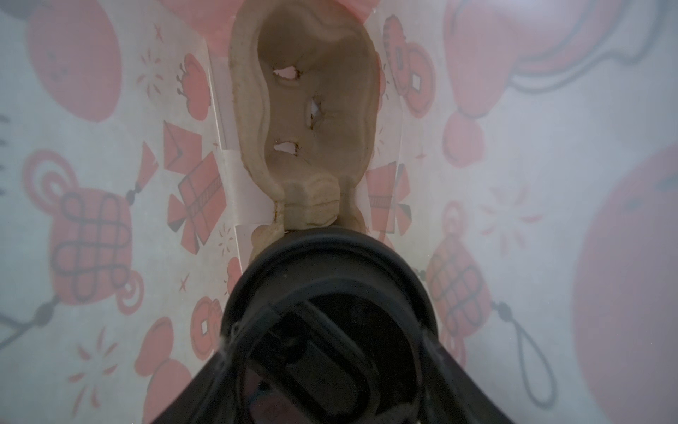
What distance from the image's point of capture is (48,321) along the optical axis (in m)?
0.07

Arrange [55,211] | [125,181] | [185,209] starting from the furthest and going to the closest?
[185,209] > [125,181] > [55,211]

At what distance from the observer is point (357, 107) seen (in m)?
0.14

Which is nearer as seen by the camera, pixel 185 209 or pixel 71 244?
pixel 71 244

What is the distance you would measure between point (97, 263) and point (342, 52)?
0.457 feet

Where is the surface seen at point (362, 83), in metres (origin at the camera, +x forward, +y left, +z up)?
(0.134, -0.019, 0.062)

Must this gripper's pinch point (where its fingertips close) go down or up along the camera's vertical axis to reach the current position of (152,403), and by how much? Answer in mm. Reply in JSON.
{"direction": "down", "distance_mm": 33}

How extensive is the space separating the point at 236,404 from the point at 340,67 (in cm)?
15.0

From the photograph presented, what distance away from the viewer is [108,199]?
0.09 metres

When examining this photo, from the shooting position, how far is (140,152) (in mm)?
102

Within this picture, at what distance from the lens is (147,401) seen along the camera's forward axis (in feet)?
0.33

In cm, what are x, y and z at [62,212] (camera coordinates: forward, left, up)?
(7.1, 8.0, -0.3)

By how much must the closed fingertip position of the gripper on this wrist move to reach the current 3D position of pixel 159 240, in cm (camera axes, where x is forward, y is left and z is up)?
(1.7, 7.9, 3.3)

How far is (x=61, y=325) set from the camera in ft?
0.23

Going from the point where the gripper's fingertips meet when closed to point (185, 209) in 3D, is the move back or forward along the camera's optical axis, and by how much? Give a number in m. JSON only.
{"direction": "forward", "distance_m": 0.036}

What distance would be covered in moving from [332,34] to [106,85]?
0.10 m

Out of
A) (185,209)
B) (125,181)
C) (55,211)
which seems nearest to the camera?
(55,211)

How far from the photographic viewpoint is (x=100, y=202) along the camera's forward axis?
84 millimetres

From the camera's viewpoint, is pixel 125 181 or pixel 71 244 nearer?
pixel 71 244

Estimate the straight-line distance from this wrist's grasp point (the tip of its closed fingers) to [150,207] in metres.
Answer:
0.09

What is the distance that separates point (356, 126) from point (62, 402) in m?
0.15

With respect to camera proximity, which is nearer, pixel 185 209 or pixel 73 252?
pixel 73 252

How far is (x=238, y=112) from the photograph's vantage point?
0.336ft

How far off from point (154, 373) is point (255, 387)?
0.07 meters

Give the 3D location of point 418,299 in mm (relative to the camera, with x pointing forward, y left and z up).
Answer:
(85, -32, -33)

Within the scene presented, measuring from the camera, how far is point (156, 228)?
110 millimetres
